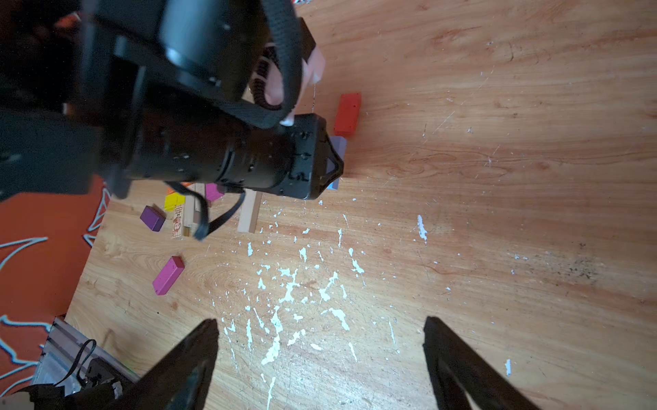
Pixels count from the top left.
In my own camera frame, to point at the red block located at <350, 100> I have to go up.
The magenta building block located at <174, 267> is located 411mm from the end effector's fingertips.
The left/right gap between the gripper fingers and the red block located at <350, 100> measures 41mm to the right.
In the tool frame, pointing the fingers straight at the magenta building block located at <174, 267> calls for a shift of 263mm to the left and 193mm down.
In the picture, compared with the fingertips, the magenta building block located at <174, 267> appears higher.
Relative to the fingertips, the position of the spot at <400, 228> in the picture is higher.
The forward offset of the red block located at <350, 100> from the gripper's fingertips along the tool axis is 317mm.
